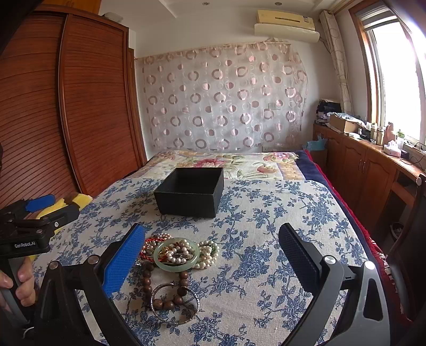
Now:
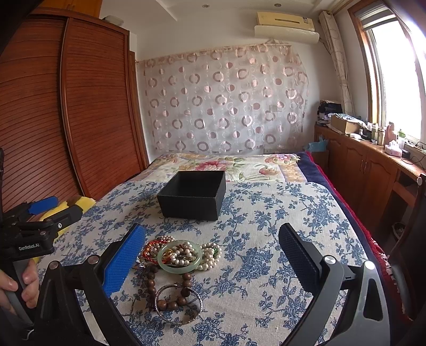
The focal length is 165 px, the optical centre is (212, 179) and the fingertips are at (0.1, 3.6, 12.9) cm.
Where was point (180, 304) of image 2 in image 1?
[177, 303]
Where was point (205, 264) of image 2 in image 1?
[203, 263]
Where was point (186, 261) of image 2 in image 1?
[183, 259]
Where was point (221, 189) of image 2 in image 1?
[218, 186]
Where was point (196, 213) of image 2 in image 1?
[193, 210]
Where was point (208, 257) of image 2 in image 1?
[205, 255]
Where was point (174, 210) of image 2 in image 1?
[171, 207]
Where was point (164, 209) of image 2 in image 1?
[160, 206]
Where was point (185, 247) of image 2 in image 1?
[182, 245]
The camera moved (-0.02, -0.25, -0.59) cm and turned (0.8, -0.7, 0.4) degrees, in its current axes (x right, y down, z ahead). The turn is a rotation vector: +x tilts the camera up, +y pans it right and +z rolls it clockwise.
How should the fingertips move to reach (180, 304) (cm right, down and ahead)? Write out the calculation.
Match in image 1: (177, 303)
Lens distortion: too large to triangulate
Depth ≈ 16.5 cm
Right of the camera ≈ -4.1 cm
Down from the camera ≈ 16.3 cm
Offset = (right, down, depth) − fingertips = (-4.1, 16.3, 16.5) − (0.1, 3.6, 12.9) = (-4.2, 12.7, 3.6) cm
Is that point where the fingertips would close? no
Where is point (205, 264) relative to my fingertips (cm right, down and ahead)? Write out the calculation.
Match in image 1: (203, 263)
Lens distortion: small
Corrected for the turn = (203, 263) rotated by (-0.8, 0.7, -0.4) degrees = (206, 266)
Parallax in y = 266 − 264 = 2 px, too small to triangulate
Depth ≈ 21.8 cm
Right of the camera ≈ -0.9 cm
Down from the camera ≈ 12.5 cm
Offset = (right, down, depth) − fingertips = (-0.9, 12.5, 21.8) − (0.1, 3.6, 12.9) = (-1.0, 8.9, 8.9) cm
Is that point where the fingertips would close? no
